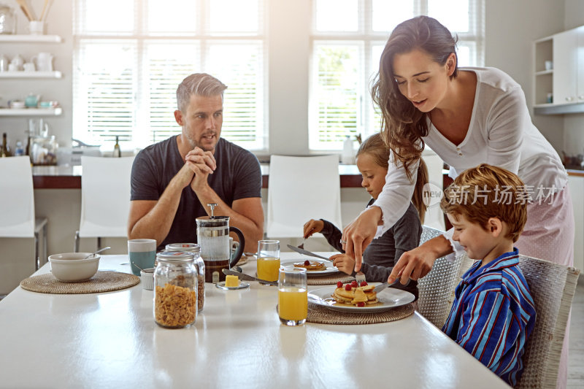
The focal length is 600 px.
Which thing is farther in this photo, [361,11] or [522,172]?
[361,11]

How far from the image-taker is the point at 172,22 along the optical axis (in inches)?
237

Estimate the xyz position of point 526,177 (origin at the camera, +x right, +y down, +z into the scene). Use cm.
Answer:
(66, -5, 170)

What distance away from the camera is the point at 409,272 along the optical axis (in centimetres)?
137

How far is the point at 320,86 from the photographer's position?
620 cm

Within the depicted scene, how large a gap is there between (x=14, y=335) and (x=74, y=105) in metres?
5.22

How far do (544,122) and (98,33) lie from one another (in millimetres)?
4621

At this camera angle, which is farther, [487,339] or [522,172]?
[522,172]

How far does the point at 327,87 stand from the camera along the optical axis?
20.4ft

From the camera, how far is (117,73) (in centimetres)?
603

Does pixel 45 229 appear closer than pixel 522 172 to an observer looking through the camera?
No

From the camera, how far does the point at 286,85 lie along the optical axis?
600 centimetres

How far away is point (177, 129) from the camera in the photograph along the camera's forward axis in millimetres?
6051

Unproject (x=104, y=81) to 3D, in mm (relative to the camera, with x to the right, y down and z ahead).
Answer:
(-1870, -1130, 6016)

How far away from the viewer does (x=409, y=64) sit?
1.55m

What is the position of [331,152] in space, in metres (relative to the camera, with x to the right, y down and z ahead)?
(0.41, -0.43, 6.15)

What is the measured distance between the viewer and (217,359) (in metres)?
0.98

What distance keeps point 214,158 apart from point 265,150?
12.0 ft

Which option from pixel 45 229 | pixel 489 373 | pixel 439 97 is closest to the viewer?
pixel 489 373

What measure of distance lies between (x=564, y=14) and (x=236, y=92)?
138 inches

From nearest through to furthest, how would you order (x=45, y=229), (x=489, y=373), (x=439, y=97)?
(x=489, y=373) < (x=439, y=97) < (x=45, y=229)

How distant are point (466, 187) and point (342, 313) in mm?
411

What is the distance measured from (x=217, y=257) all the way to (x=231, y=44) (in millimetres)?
4786
